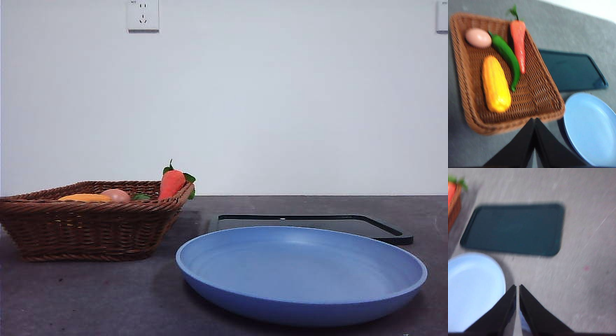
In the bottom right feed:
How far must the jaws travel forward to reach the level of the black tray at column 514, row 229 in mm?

304mm

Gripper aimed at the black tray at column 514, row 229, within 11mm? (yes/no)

no

